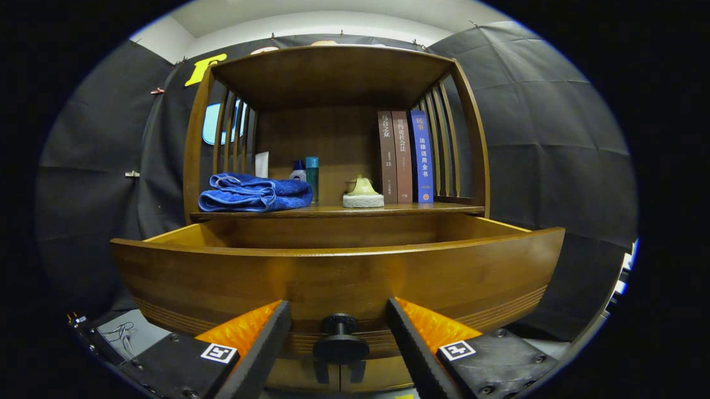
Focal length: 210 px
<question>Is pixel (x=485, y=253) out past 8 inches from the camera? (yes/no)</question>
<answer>no</answer>
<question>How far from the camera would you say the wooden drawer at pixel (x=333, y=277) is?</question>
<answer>approx. 5.2 inches</answer>
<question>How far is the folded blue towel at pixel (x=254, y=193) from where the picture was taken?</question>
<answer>approx. 12.5 inches</answer>
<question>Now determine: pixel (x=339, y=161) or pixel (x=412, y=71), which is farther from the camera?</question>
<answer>pixel (x=339, y=161)</answer>
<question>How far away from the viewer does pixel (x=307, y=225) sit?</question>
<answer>approx. 14.9 inches</answer>
